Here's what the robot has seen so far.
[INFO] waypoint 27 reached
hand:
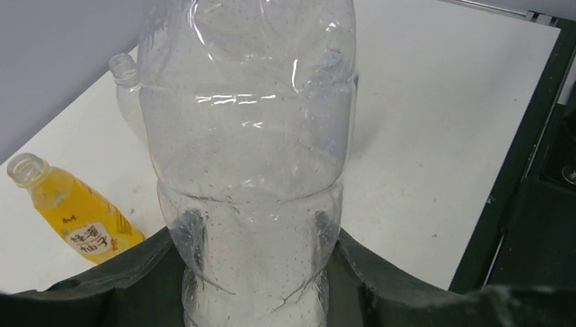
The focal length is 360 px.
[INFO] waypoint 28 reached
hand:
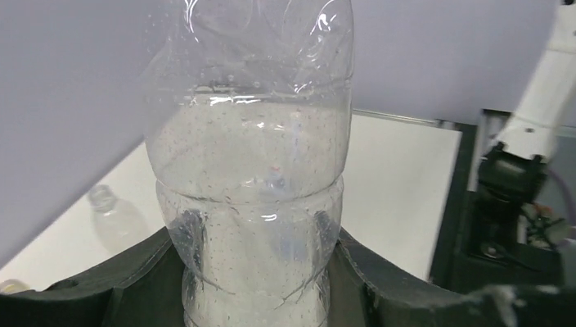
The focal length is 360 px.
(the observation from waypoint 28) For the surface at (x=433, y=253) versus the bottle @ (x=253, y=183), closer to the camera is the bottle @ (x=253, y=183).
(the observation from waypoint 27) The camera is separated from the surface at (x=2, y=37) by 52.7cm.
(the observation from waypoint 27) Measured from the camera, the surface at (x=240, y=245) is 10.6cm away.
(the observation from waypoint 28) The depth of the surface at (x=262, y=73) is 11.0cm.
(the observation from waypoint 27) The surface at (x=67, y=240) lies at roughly 36.0cm from the camera.
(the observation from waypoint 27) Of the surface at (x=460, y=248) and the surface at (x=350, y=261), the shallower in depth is the surface at (x=350, y=261).
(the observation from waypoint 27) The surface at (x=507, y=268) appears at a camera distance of 42.4cm.
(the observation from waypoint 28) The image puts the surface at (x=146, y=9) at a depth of 81.8cm.
